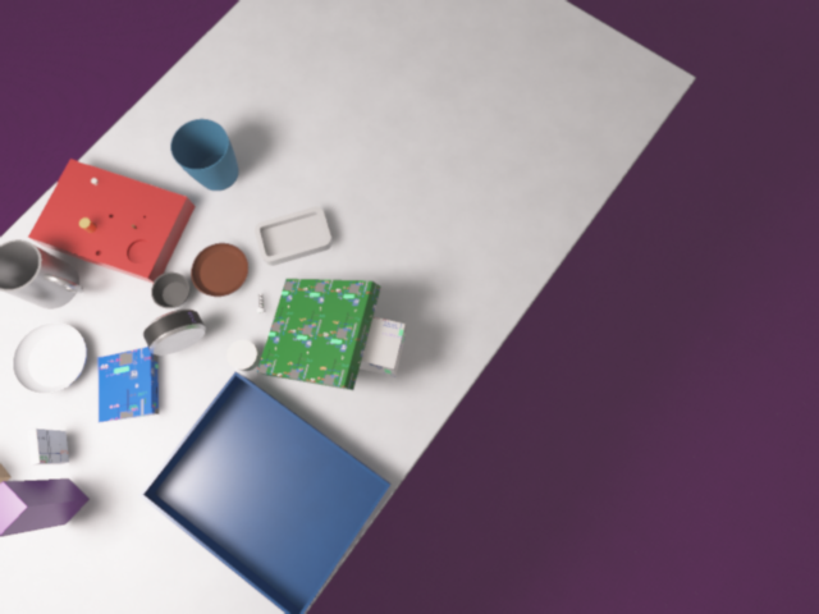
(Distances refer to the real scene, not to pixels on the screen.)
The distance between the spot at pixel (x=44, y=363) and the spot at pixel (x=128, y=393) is 15.0cm.
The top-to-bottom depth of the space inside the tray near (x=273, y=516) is 3.9cm.
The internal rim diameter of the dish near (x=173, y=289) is 5.5cm.
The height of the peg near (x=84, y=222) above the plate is 2.1cm.
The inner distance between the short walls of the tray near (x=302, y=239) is 10.0cm.
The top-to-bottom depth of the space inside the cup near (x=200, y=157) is 9.0cm.
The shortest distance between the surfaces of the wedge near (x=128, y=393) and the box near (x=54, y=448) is 4.8cm.
